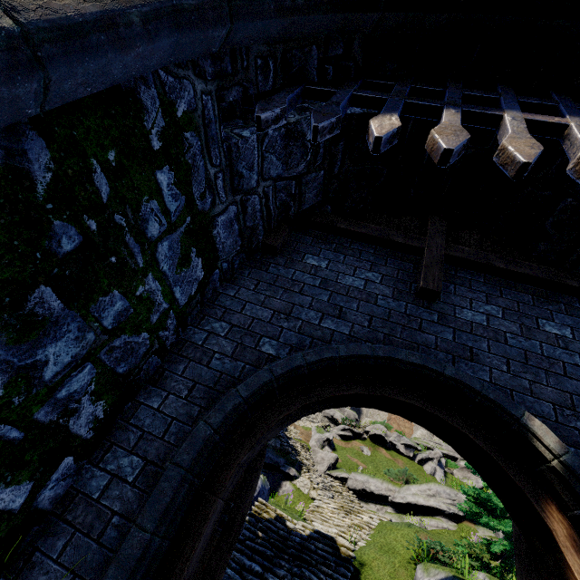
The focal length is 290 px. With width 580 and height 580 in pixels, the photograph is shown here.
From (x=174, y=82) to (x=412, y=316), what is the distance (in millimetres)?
3237

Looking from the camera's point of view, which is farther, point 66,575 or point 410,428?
point 410,428

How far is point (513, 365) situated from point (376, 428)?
1245 inches

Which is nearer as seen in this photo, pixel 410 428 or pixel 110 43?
pixel 110 43

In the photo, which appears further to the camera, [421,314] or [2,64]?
[421,314]

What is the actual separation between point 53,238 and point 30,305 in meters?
0.40

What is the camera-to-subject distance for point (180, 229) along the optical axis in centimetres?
268

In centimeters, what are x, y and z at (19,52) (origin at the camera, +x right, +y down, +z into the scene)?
(-104, -91, 111)

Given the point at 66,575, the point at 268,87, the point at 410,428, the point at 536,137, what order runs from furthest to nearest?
the point at 410,428, the point at 536,137, the point at 268,87, the point at 66,575

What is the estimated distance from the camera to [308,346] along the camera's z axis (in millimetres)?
3176

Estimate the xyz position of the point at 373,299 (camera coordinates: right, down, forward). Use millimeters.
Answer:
(1047, 119, 3623)

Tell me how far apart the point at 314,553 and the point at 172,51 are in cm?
1332

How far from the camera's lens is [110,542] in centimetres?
211

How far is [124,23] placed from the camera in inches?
56.9

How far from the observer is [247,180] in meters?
3.26

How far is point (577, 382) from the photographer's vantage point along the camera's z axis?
2.96m

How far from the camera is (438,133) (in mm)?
2201

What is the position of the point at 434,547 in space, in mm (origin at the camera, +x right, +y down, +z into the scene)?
(5596, 9981, 11227)

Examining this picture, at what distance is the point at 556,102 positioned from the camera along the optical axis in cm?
275

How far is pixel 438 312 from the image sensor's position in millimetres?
3514

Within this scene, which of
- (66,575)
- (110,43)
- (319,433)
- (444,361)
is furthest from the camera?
(319,433)

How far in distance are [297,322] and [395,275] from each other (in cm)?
153

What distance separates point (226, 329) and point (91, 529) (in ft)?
6.26
